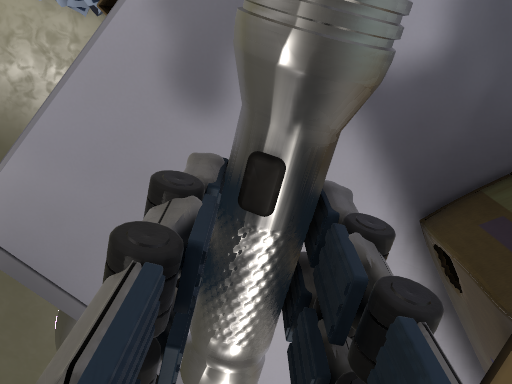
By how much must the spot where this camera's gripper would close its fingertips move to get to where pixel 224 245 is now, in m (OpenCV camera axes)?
(-0.009, -0.004, -0.004)

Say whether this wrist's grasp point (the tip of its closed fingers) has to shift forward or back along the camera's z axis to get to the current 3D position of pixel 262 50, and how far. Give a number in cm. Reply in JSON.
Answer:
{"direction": "back", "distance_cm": 3.4}

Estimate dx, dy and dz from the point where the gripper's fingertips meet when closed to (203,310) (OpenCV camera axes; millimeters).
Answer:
(-17, 19, 9)

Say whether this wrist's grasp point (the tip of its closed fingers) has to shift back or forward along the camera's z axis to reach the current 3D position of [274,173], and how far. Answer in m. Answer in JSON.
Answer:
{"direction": "back", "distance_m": 0.022}

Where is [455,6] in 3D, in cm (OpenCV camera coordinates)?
(10.4, -9.6, 24.4)

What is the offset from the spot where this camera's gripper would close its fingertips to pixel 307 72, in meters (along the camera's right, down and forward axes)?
(0.012, -0.049, -0.036)

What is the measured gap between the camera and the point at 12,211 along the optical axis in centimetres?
28.6

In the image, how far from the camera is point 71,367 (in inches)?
2.41

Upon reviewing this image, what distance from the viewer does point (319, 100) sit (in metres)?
0.117

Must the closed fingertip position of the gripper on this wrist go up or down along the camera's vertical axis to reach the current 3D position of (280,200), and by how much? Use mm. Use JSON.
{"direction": "up", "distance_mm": 18}

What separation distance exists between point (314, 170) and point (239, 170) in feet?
0.070

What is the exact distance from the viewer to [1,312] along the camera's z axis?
46.93 inches

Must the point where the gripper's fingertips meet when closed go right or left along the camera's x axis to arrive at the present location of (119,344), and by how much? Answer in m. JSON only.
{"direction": "left", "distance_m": 0.019}

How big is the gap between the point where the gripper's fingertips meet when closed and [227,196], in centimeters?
2.2

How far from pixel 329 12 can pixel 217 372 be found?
0.393ft

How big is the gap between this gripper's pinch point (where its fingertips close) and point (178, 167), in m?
0.140

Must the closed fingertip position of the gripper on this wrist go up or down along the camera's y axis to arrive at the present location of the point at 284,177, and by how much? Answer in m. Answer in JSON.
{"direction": "up", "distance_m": 0.025}

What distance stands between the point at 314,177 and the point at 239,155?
0.073 ft

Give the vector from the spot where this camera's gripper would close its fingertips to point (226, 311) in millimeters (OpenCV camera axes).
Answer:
(-9, 17, 2)

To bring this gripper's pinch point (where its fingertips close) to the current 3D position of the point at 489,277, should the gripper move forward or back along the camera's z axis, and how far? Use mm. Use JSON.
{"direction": "forward", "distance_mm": 62}
